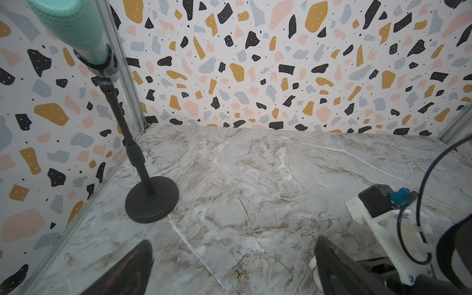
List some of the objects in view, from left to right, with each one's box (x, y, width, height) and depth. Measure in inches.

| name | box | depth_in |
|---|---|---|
| mint green textured object | [27, 0, 81, 65] | 5.4 |
| black round-base stand | [125, 176, 54, 47] | 14.0 |

